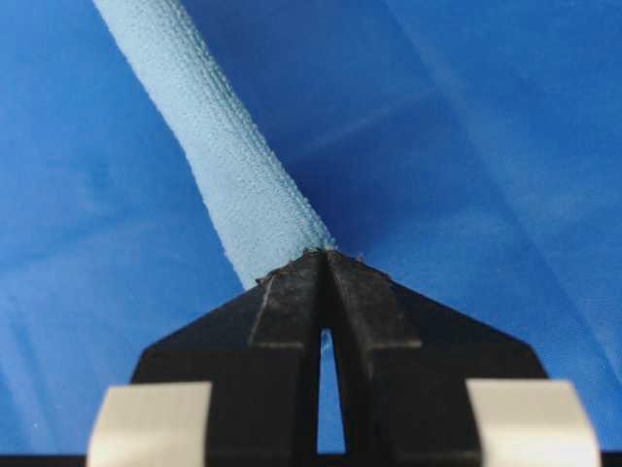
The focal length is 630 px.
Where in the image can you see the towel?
(219,156)

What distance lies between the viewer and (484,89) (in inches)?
13.69

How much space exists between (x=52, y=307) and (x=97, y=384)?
0.049 m

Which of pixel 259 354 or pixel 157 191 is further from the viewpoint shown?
pixel 157 191

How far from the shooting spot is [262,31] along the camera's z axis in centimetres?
36.8

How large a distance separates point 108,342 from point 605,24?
12.67 inches

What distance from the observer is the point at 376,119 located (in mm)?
348

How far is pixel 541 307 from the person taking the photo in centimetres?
31.6

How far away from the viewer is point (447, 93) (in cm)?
34.9

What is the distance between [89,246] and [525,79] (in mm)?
255

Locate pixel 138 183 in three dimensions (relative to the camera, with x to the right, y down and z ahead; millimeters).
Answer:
(-93, -33, 348)

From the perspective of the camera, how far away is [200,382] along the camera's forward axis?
0.079 m

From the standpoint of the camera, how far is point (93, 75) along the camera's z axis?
0.368 metres

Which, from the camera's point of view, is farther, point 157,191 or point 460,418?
point 157,191

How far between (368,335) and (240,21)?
0.314 metres

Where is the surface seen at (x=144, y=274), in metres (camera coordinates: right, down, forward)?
(-0.087, 0.017, 0.336)

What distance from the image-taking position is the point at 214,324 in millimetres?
98

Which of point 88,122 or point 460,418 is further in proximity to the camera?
point 88,122
